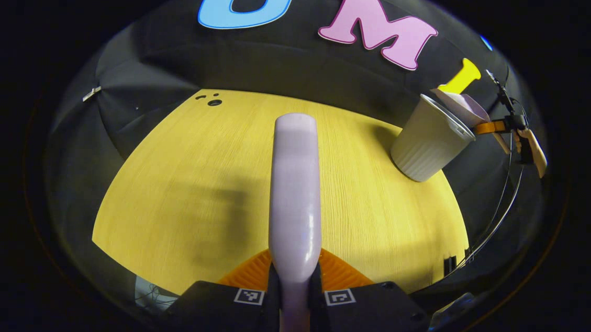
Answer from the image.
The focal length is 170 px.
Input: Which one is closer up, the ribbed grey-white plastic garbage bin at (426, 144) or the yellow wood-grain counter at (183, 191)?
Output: the yellow wood-grain counter
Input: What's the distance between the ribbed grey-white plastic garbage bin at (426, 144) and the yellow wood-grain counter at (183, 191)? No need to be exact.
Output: 61 cm
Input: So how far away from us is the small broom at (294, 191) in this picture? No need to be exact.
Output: 12 cm
